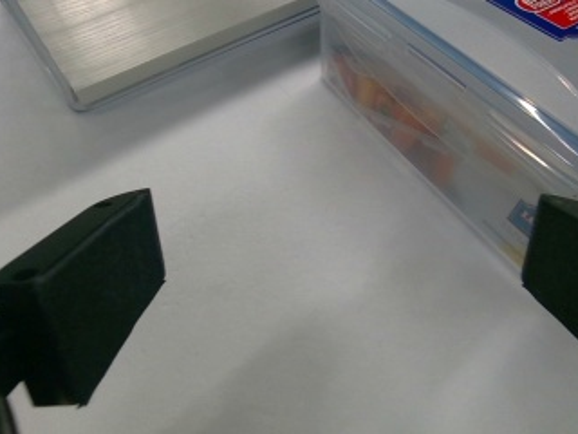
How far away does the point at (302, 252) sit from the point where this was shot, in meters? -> 0.167
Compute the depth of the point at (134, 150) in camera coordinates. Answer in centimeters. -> 20.6
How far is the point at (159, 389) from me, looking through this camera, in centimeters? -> 13.8
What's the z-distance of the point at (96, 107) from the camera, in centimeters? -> 22.6
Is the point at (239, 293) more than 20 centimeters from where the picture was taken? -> No
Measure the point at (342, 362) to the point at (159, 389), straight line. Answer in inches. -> 2.5
